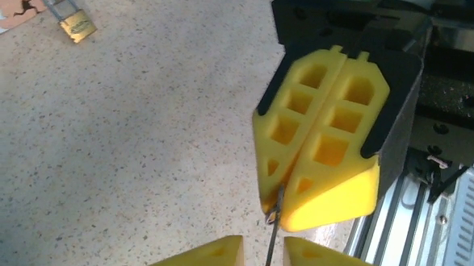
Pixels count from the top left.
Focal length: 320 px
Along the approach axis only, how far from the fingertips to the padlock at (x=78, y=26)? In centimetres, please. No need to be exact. 29 cm
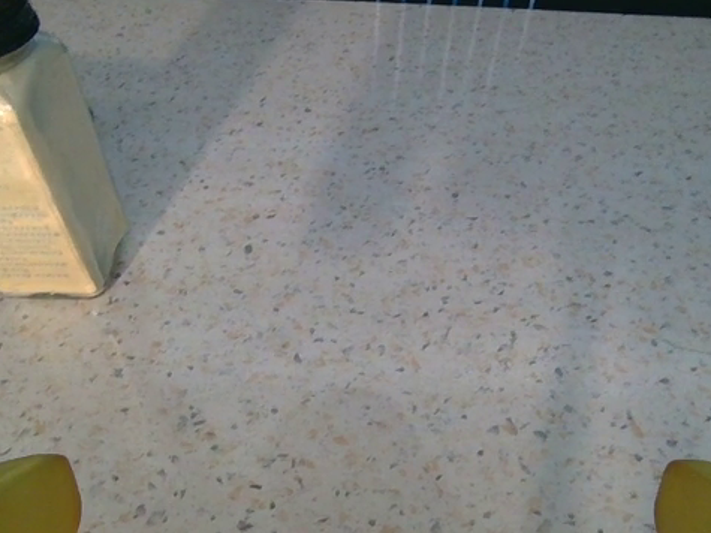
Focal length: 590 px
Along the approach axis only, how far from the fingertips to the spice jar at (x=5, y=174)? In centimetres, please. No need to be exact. 10 cm
